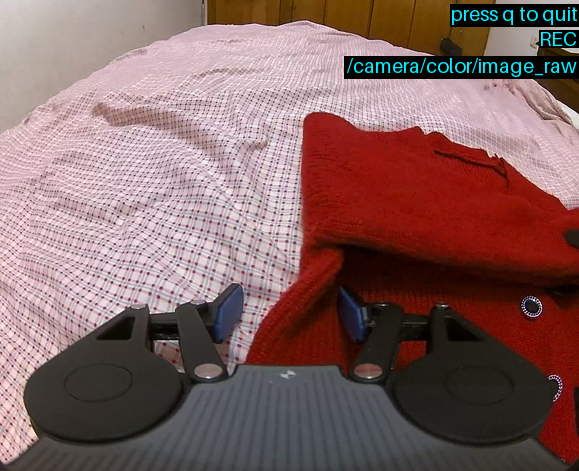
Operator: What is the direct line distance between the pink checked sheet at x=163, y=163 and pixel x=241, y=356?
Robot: 194 millimetres
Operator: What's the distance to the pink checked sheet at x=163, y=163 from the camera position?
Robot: 234 millimetres
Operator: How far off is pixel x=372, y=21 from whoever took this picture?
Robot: 1952 millimetres
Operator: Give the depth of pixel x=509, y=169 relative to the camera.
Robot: 281 millimetres
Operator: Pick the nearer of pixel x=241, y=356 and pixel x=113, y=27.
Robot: pixel x=241, y=356
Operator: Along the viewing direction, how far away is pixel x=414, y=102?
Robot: 401 millimetres
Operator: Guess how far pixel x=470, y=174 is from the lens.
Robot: 258 millimetres
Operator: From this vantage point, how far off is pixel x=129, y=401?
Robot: 43 millimetres
